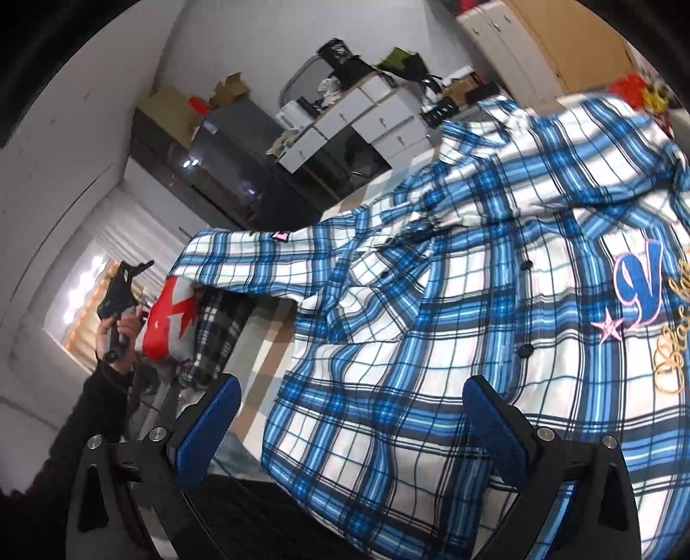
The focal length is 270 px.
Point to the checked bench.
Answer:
[271, 344]

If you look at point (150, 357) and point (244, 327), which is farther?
point (244, 327)

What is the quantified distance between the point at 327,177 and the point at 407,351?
5.964ft

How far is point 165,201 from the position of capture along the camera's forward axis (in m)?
2.03

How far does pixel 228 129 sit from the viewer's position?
140.7 centimetres

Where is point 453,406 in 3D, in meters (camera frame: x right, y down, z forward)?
(0.075, 0.080, 0.175)

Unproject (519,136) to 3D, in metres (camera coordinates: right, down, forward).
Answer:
(0.203, -0.196, 0.232)

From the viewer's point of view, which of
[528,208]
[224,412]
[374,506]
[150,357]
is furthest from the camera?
[150,357]

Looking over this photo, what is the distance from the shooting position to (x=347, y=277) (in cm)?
40.4

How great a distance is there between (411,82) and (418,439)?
1691 millimetres

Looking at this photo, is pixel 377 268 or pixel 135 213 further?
pixel 135 213

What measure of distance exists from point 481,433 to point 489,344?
0.407ft

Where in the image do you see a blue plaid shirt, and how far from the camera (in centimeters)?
[474,323], 21.3 centimeters

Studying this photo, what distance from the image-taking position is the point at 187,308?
1.316 feet

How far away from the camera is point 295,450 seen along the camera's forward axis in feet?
0.87

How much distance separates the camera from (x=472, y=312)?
22.0cm

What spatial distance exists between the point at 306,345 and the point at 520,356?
29.0 centimetres

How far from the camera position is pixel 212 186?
183.3cm

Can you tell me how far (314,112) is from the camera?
1274 mm
